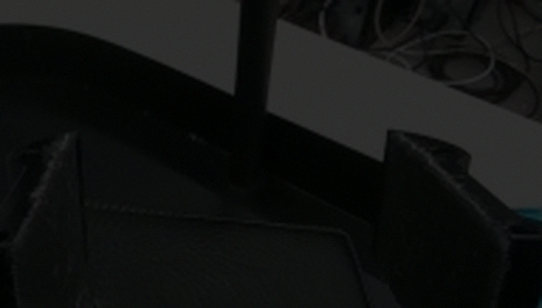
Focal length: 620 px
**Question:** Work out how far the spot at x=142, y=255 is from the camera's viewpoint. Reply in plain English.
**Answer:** 7.5 in from the camera.

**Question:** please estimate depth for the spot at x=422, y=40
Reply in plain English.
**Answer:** Close to 60.7 in.

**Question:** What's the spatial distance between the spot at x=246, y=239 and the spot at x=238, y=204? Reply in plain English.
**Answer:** It's about 1.3 in.

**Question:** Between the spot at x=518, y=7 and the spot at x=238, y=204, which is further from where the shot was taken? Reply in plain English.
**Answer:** The spot at x=518, y=7 is farther.

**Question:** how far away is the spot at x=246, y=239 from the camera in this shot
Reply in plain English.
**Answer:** Estimated at 7.9 in.

